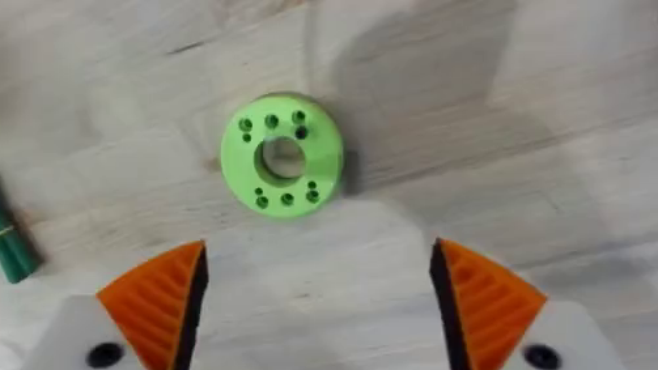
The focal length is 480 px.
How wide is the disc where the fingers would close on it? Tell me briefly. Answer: About 87 millimeters, judging by the image.
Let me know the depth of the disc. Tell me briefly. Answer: Maybe 344 millimeters.
